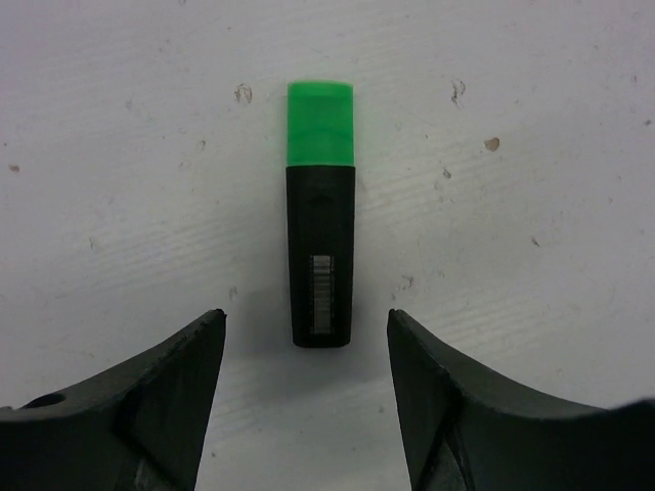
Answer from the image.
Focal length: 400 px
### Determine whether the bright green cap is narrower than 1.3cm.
No.

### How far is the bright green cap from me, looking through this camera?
Maybe 15.1cm.

